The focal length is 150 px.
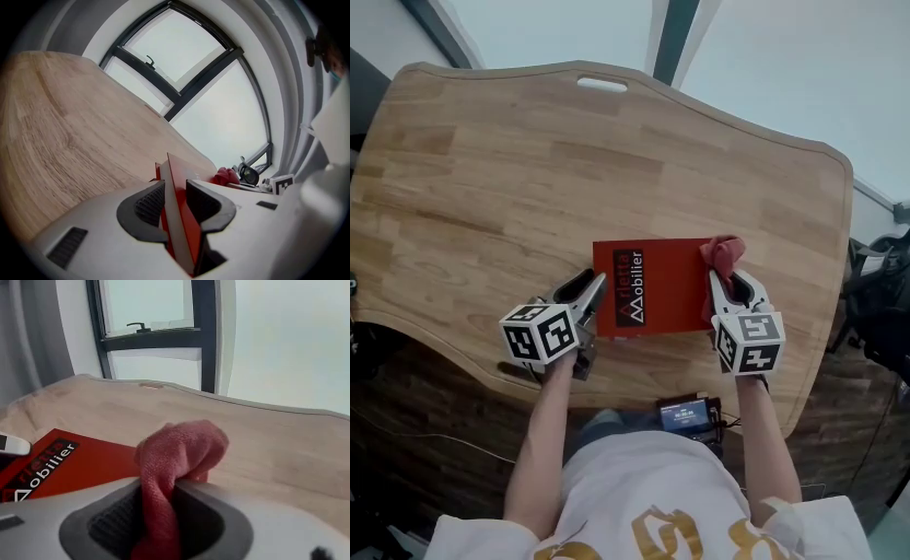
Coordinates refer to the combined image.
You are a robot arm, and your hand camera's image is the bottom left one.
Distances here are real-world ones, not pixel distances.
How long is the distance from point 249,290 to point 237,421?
2.108 feet

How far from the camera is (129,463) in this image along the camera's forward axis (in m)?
0.153

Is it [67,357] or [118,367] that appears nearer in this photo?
[67,357]

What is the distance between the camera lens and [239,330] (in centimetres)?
62.0

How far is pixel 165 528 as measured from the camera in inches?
3.44

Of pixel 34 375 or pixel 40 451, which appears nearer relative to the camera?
pixel 40 451

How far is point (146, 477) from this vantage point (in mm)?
91

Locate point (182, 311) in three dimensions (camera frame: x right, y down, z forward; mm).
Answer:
(55, -604, 701)

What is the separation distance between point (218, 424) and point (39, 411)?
0.601m

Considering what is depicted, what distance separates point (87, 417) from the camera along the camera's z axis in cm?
36.8

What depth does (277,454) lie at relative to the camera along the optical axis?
0.231 metres

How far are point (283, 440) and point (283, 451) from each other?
0.112 ft

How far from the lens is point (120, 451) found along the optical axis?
0.554 ft

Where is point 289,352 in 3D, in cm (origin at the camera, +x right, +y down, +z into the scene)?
(54.1, -29.4, 55.3)

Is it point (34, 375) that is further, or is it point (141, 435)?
point (34, 375)

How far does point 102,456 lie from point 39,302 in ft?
5.392

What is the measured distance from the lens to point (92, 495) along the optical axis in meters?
0.070
